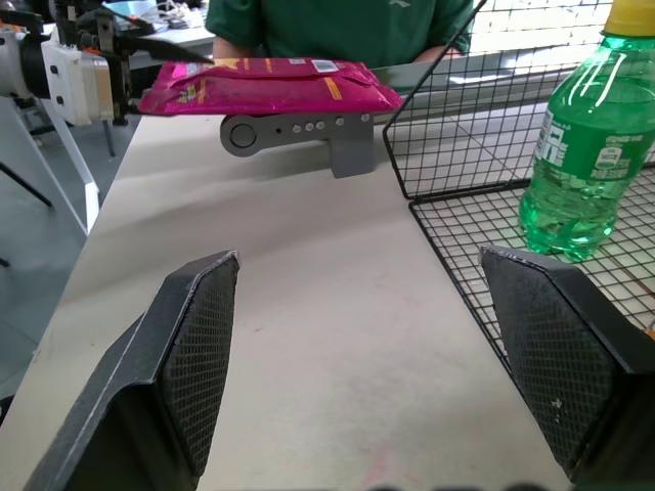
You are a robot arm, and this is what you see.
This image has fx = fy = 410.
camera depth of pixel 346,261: 30 centimetres
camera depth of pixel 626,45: 22 centimetres
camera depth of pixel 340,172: 39 centimetres
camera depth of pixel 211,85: 36 centimetres
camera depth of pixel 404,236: 31 centimetres
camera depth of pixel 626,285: 25 centimetres
